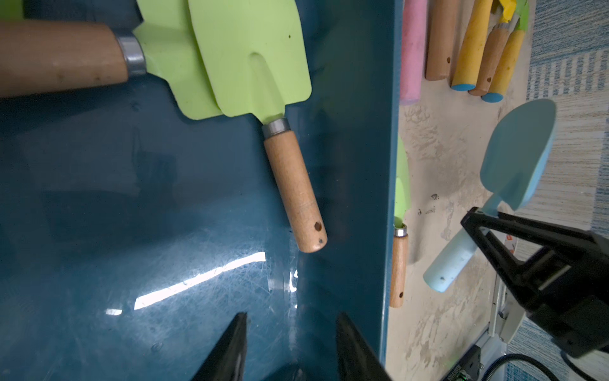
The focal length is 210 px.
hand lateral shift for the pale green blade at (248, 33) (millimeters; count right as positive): -27
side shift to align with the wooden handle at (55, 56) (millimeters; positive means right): -90
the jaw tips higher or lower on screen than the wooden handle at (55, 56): lower
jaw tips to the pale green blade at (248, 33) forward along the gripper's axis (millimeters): 86
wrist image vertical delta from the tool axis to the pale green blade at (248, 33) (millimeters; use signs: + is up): 106
